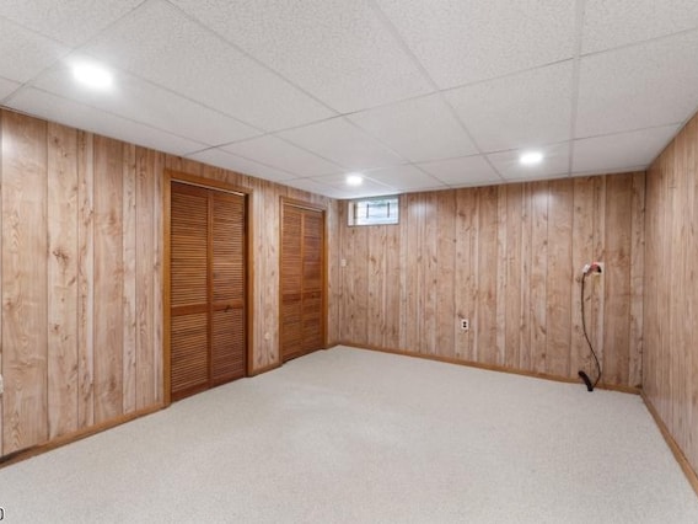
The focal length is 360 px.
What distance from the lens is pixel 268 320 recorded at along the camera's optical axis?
4476 millimetres

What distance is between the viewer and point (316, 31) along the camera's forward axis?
1495 millimetres

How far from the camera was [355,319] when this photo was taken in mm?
5734

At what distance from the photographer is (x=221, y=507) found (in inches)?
77.7

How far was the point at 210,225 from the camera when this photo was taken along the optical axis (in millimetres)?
3754

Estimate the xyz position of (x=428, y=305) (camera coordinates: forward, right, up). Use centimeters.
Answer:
(511, 109, -60)

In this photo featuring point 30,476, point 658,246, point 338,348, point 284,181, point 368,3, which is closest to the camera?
point 368,3

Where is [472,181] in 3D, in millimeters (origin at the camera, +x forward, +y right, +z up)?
(4425, 1464, 960)

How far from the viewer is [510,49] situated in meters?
1.64

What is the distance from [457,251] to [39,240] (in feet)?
14.3

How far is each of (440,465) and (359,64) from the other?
2.47m

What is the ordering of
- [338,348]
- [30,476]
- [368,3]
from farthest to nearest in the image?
[338,348] → [30,476] → [368,3]

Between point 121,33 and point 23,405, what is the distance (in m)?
2.45

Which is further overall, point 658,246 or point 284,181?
point 284,181

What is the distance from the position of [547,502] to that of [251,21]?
2848mm

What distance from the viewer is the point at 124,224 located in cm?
295

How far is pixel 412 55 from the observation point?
1.68 metres

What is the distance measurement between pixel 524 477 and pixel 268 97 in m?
2.81

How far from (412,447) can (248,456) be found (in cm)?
117

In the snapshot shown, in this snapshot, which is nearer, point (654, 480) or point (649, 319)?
point (654, 480)

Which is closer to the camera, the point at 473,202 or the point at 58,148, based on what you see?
the point at 58,148

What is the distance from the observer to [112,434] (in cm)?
272

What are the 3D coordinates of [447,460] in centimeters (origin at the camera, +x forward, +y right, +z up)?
(252, 67, -135)
